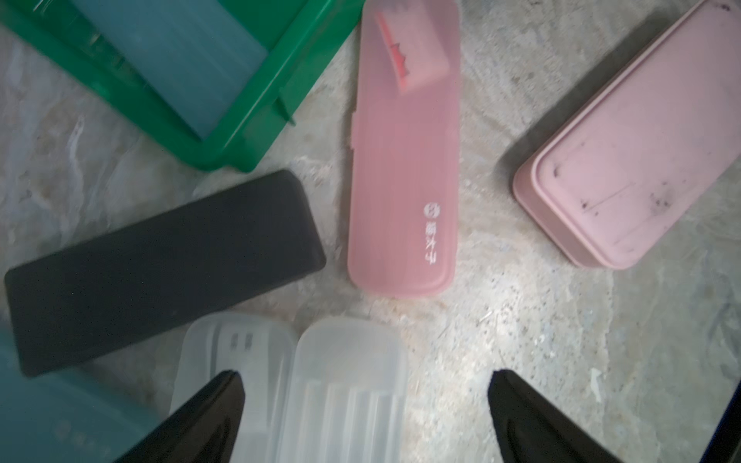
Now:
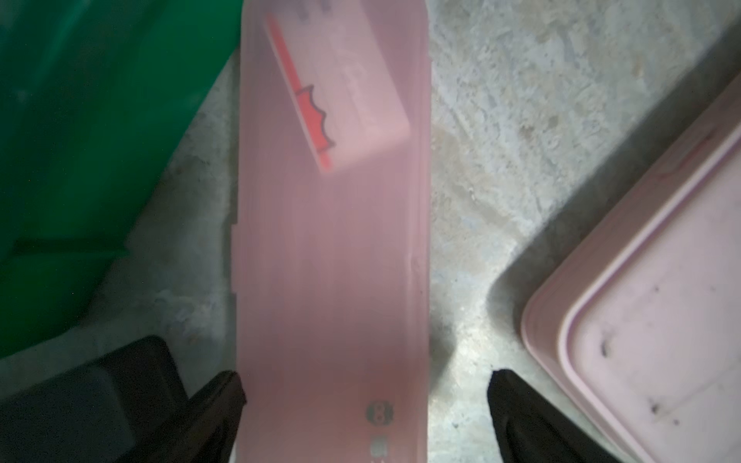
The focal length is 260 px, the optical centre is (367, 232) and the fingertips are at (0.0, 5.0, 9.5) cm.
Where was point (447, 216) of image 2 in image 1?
[469, 123]
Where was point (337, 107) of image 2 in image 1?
[411, 54]
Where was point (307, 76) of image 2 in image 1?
[396, 39]
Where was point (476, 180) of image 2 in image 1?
[486, 105]
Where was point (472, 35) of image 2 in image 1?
[483, 28]
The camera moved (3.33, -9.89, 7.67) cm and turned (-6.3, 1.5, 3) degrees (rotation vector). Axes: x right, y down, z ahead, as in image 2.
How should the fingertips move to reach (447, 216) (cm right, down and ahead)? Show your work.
In image 1: (469, 123)
Lens distortion: small, but non-square pixels can throw off triangulation
Depth ≈ 11.8 cm
Right of the camera = (x − centre x) × depth / focal length = (447 − 367) × 11.8 / 260 = 3.6 cm
Down from the camera = (y − centre y) × depth / focal length = (216 − 232) × 11.8 / 260 = -0.7 cm
From the fingertips = (right, down, depth) − fingertips = (3.6, -0.7, 11.8) − (0.0, 5.0, 9.5) = (3.6, -5.7, 2.3) cm
Between the fingers? no
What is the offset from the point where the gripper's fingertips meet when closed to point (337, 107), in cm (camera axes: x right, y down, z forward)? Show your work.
In image 1: (411, 54)
Lens distortion: small, but non-square pixels can throw off triangulation
Depth ≈ 10.9 cm
Right of the camera ≈ -1.3 cm
Down from the camera ≈ -5.0 cm
From the fingertips = (right, down, depth) − fingertips = (-1.3, -5.0, 10.9) − (0.0, 5.0, 9.5) = (-1.3, -10.0, 1.4) cm
Between the fingers? no
